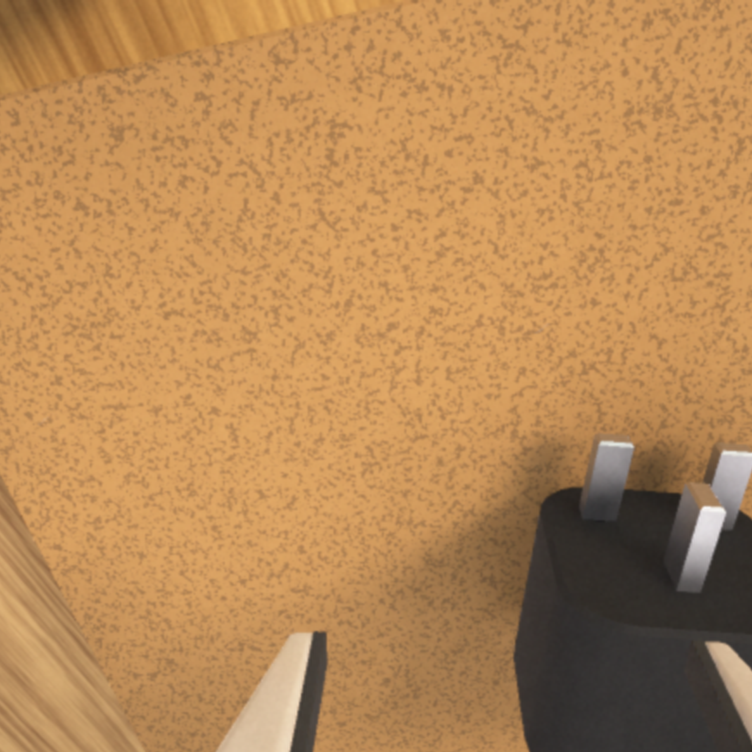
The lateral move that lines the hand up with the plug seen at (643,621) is 2.3 centimetres to the right.
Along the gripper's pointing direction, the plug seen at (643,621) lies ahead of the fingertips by 1.6 centimetres.
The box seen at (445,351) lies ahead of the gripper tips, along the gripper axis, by 5.5 centimetres.
